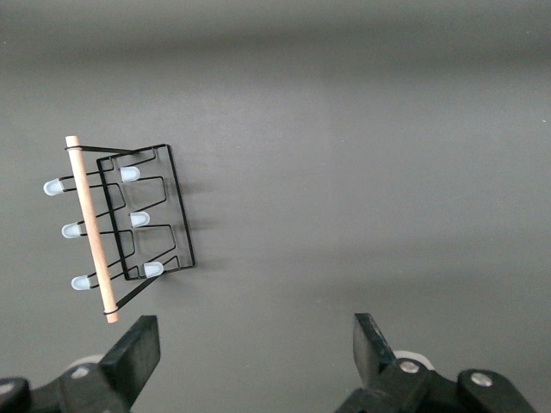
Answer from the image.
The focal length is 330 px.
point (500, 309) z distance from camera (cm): 60.5
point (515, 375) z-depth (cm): 61.8
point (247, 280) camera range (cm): 61.2
